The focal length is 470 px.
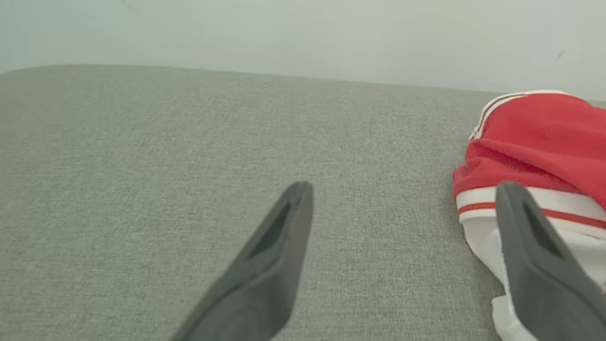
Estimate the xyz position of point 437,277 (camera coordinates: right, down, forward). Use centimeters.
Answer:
(7.0, 5.6, 23.7)

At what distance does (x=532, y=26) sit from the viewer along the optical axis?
56.8 centimetres

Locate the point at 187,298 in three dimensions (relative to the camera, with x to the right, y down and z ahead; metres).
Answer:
(-0.053, 0.060, 0.236)

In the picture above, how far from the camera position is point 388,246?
254 mm

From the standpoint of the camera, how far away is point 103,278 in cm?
24.8

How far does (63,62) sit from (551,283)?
27.74 inches

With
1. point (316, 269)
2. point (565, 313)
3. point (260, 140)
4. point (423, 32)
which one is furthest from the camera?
point (423, 32)

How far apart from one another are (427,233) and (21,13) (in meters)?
0.600

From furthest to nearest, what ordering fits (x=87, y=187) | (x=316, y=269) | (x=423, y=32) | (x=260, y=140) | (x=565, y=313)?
(x=423, y=32) → (x=260, y=140) → (x=87, y=187) → (x=316, y=269) → (x=565, y=313)

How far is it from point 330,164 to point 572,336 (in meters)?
0.259

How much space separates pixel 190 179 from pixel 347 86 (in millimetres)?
190

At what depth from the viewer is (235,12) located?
1.968 feet

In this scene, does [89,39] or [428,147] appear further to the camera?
[89,39]

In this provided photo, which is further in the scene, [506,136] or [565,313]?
[506,136]

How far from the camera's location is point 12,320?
233 millimetres

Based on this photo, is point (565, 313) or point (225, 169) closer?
point (565, 313)

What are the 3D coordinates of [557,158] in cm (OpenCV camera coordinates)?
(12.2, -0.5, 20.8)

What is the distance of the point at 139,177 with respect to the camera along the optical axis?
0.312m

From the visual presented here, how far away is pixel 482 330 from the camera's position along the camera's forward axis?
8.41 inches

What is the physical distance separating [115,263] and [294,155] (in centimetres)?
12.5

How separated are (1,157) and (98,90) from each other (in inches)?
4.43

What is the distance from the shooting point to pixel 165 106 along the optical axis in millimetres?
396

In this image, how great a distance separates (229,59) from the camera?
0.636m
